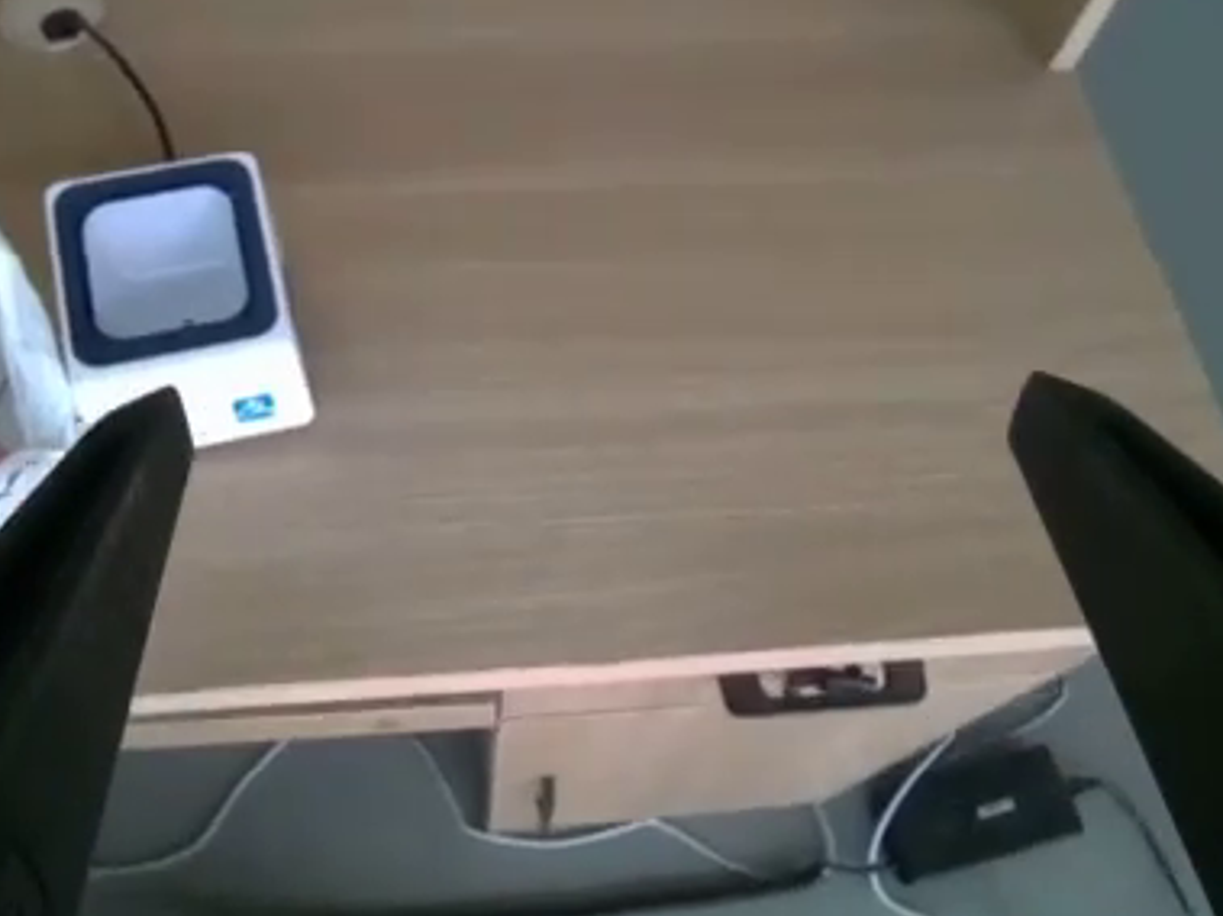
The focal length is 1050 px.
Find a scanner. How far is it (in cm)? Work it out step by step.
Location: (169, 282)
Opposite edges: (66, 329), (283, 279)
Size in pixels = √((283 - 66)² + (329 - 279)²) = 223 px
True size ≈ 9.4 cm
Depth = focal length · true size / size in pixels = 1050 · 9.4 / 223 = 44.3 cm
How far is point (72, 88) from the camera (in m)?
0.59
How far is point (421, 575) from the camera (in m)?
0.47
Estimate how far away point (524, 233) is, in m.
0.56
